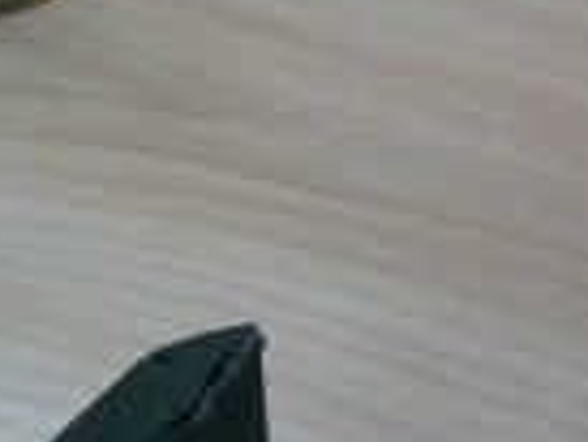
In three-dimensional space, how far apart are point (366, 388) and point (246, 251), in centimetres?
4.1cm

In three-dimensional space, how far apart are point (392, 40) and point (362, 212), in centimetres?
5.4cm

In three-dimensional space, how far apart are point (302, 311) and point (75, 199), in centimetres?
5.8cm

